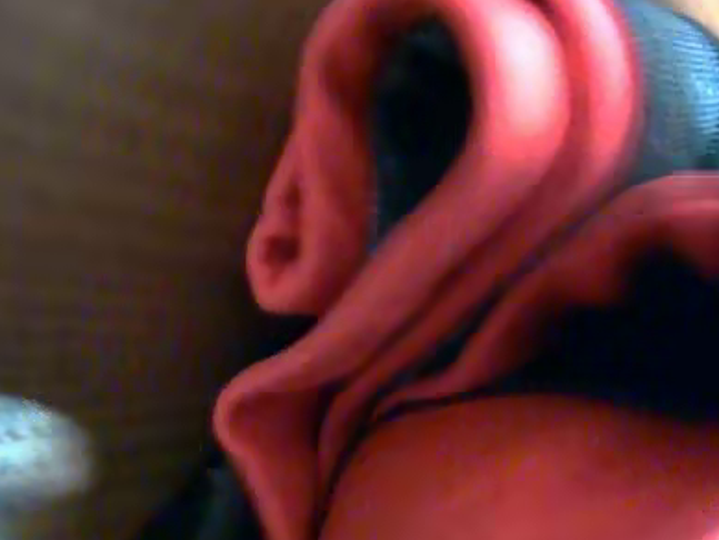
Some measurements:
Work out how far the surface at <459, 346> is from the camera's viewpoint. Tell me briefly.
Close to 8.0 cm.
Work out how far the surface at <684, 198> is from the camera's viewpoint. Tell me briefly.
Close to 7.3 cm.
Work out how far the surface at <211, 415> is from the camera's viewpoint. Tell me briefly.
Close to 8.9 cm.
